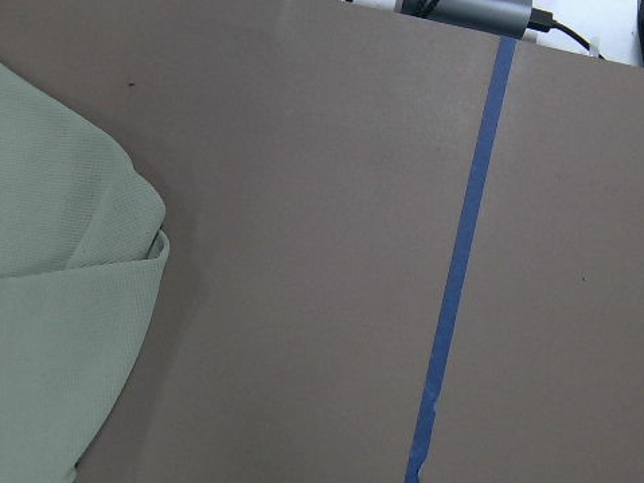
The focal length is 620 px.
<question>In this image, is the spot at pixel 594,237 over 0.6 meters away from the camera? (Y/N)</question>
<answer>N</answer>
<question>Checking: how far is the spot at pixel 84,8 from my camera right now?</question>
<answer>~0.384 meters</answer>
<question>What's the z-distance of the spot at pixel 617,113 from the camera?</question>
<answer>~0.383 meters</answer>
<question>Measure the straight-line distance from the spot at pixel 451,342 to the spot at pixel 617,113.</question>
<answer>~0.175 meters</answer>
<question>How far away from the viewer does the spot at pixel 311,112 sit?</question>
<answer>~0.379 meters</answer>
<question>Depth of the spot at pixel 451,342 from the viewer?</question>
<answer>~0.364 meters</answer>
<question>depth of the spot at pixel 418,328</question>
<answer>~0.365 meters</answer>
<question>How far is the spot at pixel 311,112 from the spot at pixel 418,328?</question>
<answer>~0.145 meters</answer>
